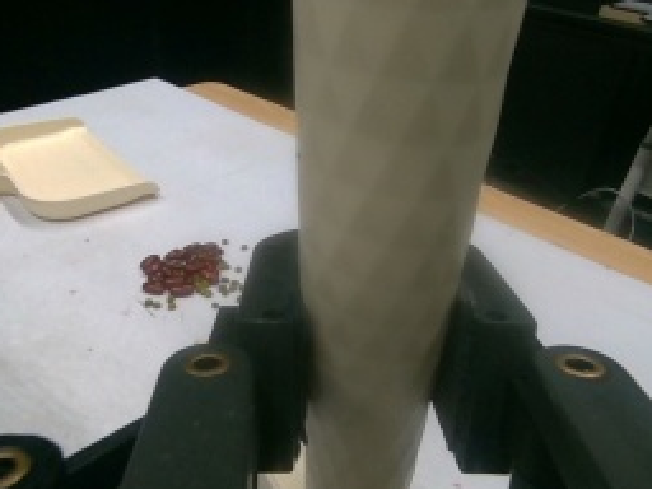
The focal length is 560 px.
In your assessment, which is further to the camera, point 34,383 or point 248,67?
point 248,67

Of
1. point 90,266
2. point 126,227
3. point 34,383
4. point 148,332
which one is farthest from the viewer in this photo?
point 126,227

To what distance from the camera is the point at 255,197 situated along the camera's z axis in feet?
1.626

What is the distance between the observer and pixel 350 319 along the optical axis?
0.077 m

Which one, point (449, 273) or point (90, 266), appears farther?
point (90, 266)

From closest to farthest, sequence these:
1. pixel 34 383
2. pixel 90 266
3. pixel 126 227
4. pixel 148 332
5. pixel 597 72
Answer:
pixel 34 383, pixel 148 332, pixel 90 266, pixel 126 227, pixel 597 72

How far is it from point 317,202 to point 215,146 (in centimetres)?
52.7

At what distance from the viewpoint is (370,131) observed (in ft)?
0.200

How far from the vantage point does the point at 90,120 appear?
23.60 inches

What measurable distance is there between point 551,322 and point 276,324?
0.348 m

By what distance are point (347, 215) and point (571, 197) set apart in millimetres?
1906

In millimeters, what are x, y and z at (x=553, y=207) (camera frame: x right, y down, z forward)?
(755, -121, 1848)

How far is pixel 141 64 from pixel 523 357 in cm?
145.5

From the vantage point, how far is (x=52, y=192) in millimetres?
471

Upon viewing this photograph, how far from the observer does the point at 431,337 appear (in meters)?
0.082

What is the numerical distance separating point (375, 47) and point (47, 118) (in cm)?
63.6

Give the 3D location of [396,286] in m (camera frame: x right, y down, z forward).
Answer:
(0.009, 0.006, 0.073)

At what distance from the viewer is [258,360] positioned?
0.077 m

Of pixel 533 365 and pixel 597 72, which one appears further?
pixel 597 72

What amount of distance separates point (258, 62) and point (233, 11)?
0.187 metres

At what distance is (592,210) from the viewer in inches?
68.90

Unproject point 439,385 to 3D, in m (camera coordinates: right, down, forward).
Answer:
(0.018, 0.023, 0.089)

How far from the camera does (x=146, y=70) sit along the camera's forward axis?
1389 mm
